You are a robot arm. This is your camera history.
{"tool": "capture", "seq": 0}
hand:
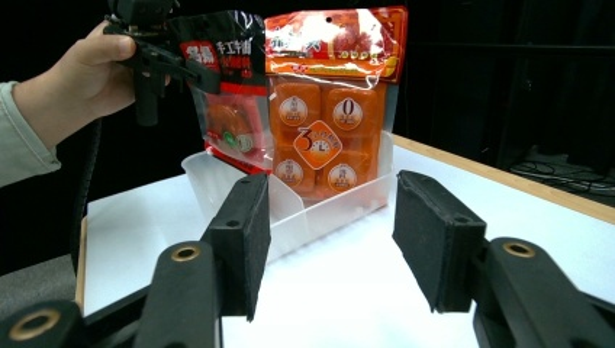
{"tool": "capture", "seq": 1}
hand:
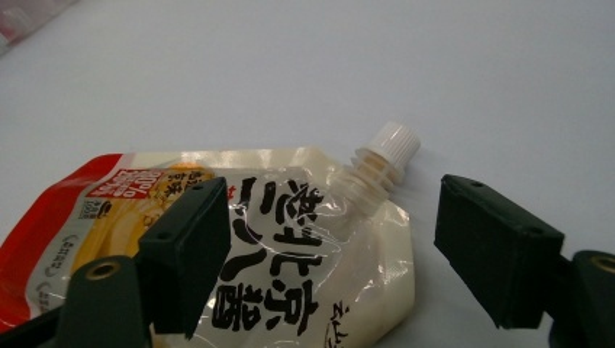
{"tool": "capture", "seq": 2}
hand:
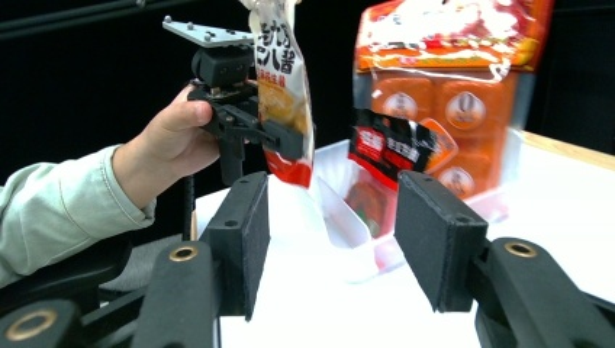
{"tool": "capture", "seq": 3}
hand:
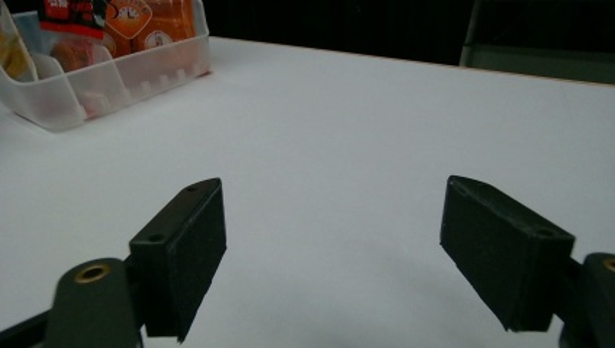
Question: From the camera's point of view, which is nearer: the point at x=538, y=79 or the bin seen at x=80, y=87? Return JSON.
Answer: {"estimate": "bin seen at x=80, y=87"}

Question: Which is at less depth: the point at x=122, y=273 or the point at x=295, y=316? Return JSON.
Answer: {"estimate": "point at x=122, y=273"}

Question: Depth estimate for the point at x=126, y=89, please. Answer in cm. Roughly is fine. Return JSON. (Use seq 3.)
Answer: {"estimate_cm": 35}

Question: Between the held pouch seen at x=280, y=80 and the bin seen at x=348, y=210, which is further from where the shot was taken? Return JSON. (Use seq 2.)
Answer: {"estimate": "bin"}

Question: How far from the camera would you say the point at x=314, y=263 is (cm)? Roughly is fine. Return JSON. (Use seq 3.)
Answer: {"estimate_cm": 16}

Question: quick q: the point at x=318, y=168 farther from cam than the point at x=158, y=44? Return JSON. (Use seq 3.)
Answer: {"estimate": false}

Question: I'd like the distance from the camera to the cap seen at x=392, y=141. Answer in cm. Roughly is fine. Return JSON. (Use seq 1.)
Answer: {"estimate_cm": 13}

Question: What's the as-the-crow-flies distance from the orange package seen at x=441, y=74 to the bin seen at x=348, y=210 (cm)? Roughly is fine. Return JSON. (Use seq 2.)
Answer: {"estimate_cm": 18}

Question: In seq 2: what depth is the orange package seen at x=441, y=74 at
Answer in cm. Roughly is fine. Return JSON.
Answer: {"estimate_cm": 34}

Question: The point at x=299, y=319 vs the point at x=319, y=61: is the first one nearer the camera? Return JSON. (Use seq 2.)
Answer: {"estimate": true}

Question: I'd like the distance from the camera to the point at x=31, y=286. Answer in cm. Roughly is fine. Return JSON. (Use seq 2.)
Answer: {"estimate_cm": 37}

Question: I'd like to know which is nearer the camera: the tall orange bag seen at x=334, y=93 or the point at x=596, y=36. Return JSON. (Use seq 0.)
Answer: {"estimate": "tall orange bag seen at x=334, y=93"}

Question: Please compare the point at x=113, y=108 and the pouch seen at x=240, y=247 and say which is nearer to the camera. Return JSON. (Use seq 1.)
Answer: {"estimate": "pouch seen at x=240, y=247"}

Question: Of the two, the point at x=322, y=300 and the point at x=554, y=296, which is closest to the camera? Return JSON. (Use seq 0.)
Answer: {"estimate": "point at x=554, y=296"}

